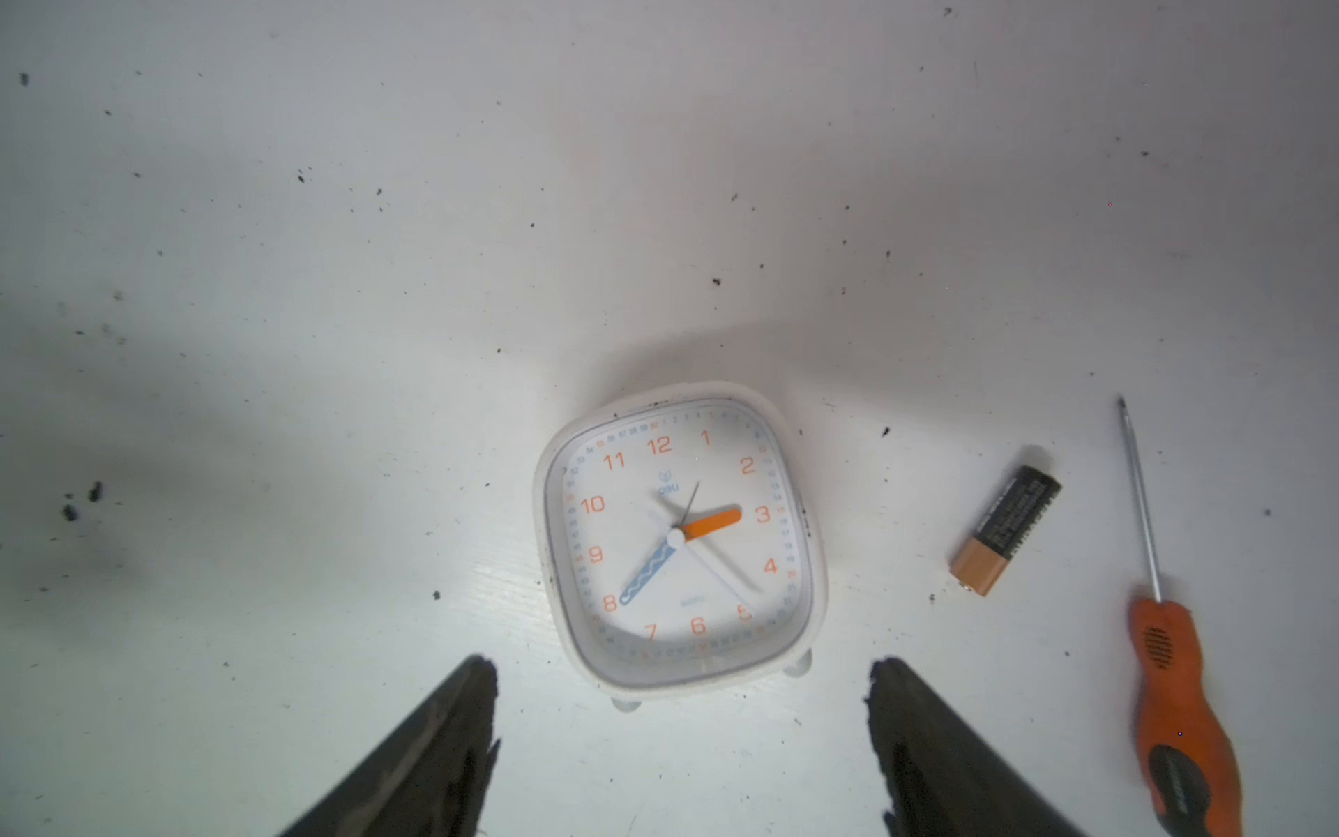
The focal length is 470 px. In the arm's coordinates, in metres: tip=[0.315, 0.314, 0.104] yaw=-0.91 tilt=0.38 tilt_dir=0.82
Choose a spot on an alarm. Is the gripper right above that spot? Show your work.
Alarm: pixel (681, 540)
Spot straight below the gripper: (688, 562)
Offset right in the picture ~ -0.003 m
Offset up in the picture ~ 0.007 m
Picture right, in the arm's axes = (cos(yaw), sin(yaw)) = (cos(-0.91), sin(-0.91)) = (0.614, -0.790)
Picture up, in the arm's axes = (-sin(yaw), cos(yaw)) = (0.790, 0.614)
Move = offset right * picture right + offset up * picture up = -0.003 * (0.614, -0.790) + 0.007 * (0.790, 0.614) = (0.004, 0.007) m
New position = tip + move = (0.315, 0.314) + (0.004, 0.007) = (0.319, 0.321) m
Length of the move = sqrt(0.004**2 + 0.007**2) = 0.008 m
Lined up (within 0.02 m)? 0.008 < 0.02, so yes
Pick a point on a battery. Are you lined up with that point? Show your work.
Battery: pixel (1006, 531)
Spot straight below the gripper: (688, 562)
Offset right in the picture ~ 0.115 m
Offset up in the picture ~ 0.004 m
Picture right, in the arm's axes = (cos(yaw), sin(yaw)) = (cos(-0.91), sin(-0.91)) = (0.614, -0.790)
Picture up, in the arm's axes = (-sin(yaw), cos(yaw)) = (0.790, 0.614)
Move = offset right * picture right + offset up * picture up = 0.115 * (0.614, -0.790) + 0.004 * (0.790, 0.614) = (0.074, -0.088) m
New position = tip + move = (0.315, 0.314) + (0.074, -0.088) = (0.389, 0.226) m
Length of the move = sqrt(0.074**2 + (-0.088)**2) = 0.115 m
Lined up (within 0.02 m)? 0.115 >= 0.02, so no
